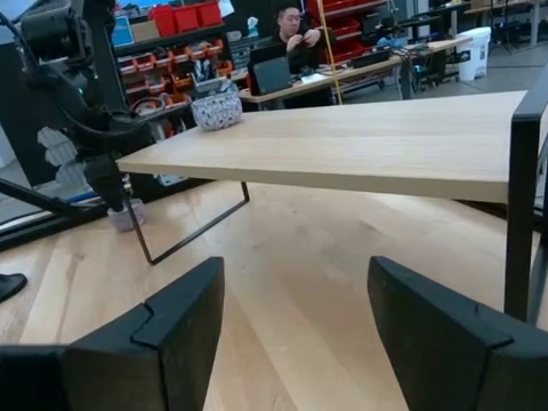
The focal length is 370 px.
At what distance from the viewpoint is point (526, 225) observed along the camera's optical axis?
188 millimetres

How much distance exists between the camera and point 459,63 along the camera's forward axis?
3.83 metres

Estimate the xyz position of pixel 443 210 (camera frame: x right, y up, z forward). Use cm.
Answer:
(21.0, -0.6, 46.5)

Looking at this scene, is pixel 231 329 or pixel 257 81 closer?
pixel 231 329

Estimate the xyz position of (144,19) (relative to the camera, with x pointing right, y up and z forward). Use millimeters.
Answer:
(-772, 1103, 2149)

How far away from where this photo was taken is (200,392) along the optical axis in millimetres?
81

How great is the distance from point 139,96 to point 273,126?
2.17m

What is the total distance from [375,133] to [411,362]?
0.823 ft

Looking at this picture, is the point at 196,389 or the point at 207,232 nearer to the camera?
the point at 196,389

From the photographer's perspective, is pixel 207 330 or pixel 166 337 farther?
pixel 207 330

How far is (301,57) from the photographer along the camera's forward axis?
2.78 m

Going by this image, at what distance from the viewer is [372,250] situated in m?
0.42

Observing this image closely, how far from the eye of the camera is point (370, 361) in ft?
0.93

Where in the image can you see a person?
(290, 27)

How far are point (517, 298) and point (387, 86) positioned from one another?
4.31 metres

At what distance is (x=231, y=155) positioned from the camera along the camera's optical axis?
0.34 m

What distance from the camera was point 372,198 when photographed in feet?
1.77

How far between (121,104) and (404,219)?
0.53 m
